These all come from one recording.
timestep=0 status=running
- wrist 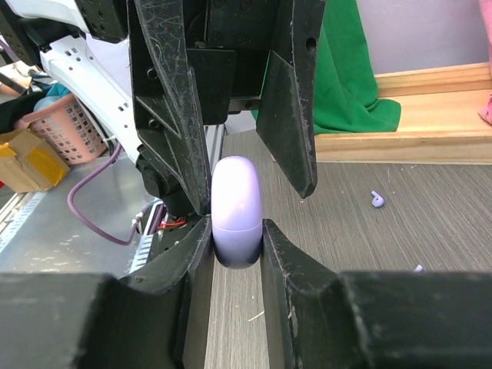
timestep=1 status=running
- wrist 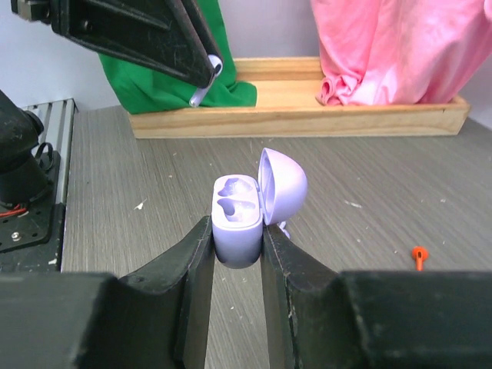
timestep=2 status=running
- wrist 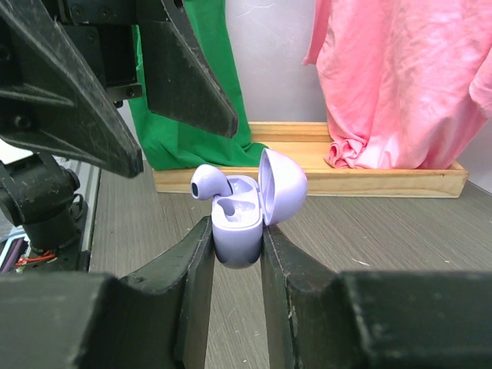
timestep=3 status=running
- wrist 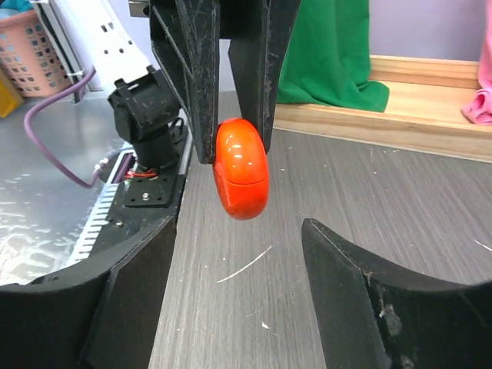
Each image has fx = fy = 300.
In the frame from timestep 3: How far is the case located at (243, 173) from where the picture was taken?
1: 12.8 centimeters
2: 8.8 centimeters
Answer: 1
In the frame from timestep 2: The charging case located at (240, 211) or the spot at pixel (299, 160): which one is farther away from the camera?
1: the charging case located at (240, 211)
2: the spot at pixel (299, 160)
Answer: 2
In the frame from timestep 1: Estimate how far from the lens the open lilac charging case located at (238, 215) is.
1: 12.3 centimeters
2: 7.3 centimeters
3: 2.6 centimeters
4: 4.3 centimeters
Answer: 1
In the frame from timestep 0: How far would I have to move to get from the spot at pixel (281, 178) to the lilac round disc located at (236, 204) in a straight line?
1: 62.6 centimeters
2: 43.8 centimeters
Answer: 2
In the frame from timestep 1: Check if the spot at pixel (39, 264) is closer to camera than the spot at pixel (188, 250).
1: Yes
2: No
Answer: 2
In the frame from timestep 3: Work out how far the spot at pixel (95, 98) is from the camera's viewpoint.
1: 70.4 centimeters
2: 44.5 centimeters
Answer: 1
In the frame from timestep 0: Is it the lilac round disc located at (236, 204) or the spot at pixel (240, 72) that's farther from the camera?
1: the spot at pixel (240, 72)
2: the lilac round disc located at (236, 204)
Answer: 1
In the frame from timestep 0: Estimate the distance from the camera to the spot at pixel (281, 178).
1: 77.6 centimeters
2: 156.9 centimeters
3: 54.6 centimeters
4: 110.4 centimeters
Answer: 3
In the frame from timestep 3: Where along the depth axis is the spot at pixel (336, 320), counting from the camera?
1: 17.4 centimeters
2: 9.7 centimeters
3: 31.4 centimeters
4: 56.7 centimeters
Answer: 2
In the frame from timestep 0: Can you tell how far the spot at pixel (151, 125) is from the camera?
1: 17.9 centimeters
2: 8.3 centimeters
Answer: 1
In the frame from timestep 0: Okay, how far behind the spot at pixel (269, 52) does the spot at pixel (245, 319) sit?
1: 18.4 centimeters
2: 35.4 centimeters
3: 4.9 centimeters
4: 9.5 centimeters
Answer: 1
